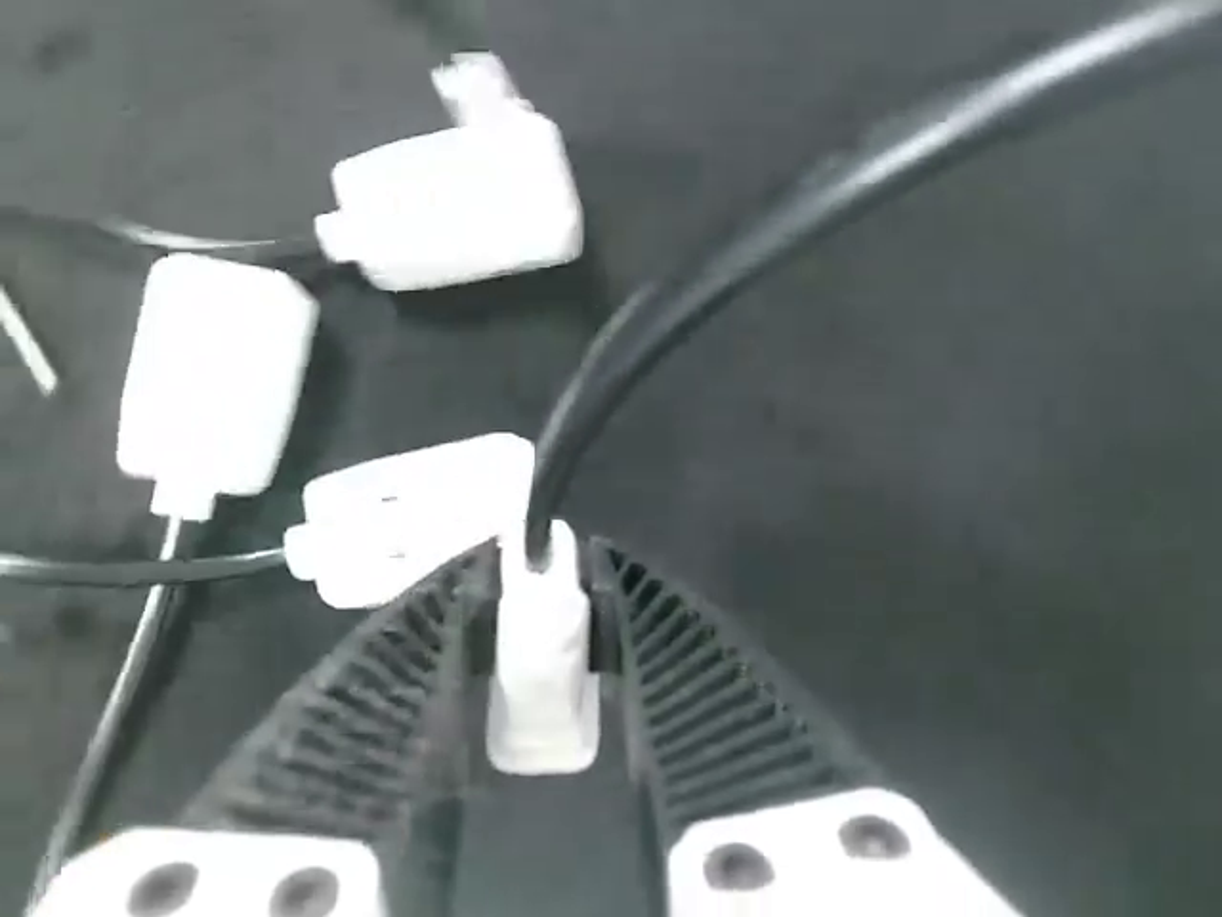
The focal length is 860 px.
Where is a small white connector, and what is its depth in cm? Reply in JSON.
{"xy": [545, 686], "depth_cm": 11.9}
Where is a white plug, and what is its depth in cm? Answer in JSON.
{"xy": [222, 329], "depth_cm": 19.1}
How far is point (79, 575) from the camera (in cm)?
18.9
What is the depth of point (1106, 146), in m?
0.226
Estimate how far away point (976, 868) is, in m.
0.185
